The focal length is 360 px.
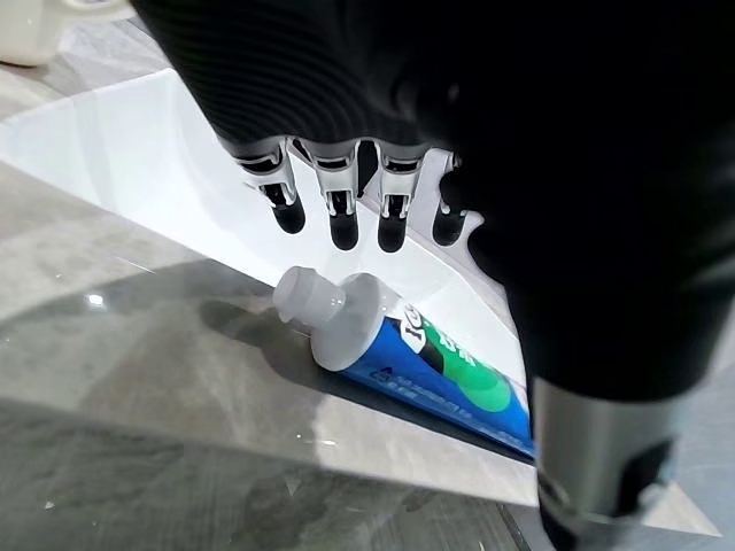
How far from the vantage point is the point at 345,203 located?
150 mm

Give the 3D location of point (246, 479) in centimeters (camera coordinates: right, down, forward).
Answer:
(-3.5, 4.9, 9.8)

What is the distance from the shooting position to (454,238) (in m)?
0.16

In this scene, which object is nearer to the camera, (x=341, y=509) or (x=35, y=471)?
(x=35, y=471)

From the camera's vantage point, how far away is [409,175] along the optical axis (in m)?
0.13

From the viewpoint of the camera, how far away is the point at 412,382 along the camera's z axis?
0.15 m

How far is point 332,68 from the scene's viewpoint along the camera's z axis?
0.215 feet

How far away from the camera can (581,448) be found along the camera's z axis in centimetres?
7.7

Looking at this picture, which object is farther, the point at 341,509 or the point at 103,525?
the point at 341,509

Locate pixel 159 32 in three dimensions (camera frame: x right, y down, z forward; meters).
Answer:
(-0.040, -0.049, 0.066)

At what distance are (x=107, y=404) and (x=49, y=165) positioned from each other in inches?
3.86

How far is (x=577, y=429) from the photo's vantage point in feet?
0.25

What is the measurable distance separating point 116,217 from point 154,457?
8.5 centimetres

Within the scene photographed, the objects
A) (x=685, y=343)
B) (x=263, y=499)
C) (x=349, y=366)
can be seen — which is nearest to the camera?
(x=685, y=343)

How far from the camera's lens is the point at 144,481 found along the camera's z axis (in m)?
0.08

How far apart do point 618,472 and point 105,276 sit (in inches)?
5.61

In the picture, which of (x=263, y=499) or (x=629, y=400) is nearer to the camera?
(x=629, y=400)

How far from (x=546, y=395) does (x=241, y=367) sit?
3.58 inches

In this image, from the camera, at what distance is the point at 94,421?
83 millimetres

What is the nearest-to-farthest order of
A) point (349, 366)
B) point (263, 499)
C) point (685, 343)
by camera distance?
point (685, 343) → point (263, 499) → point (349, 366)

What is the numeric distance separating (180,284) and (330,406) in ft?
0.22

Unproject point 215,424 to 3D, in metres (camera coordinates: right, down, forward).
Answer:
(-0.045, 0.035, 0.101)
